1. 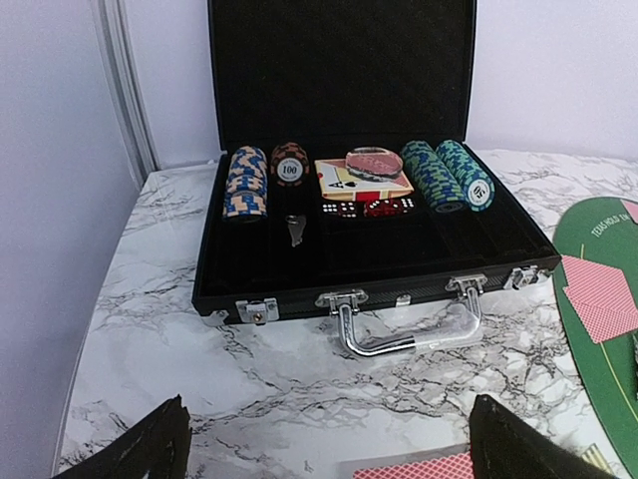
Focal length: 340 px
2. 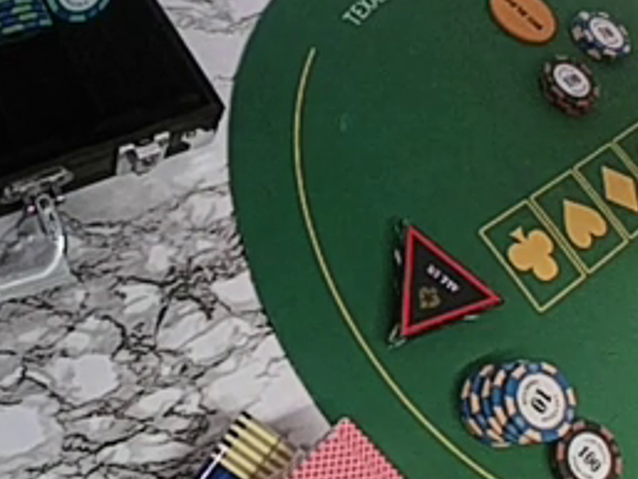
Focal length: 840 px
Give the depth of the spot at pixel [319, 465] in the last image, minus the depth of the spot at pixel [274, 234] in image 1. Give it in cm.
4.5 centimetres.
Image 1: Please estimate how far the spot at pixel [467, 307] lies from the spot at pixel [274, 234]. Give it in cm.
~16.8 centimetres.
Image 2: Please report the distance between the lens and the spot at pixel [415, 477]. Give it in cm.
~37.8 centimetres.
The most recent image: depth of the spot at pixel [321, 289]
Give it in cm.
~41.0 centimetres.
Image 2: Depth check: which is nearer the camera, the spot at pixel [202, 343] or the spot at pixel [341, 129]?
The spot at pixel [202, 343].
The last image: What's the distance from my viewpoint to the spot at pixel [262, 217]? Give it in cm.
~42.0 centimetres.
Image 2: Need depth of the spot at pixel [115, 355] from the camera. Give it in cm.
~36.6 centimetres.
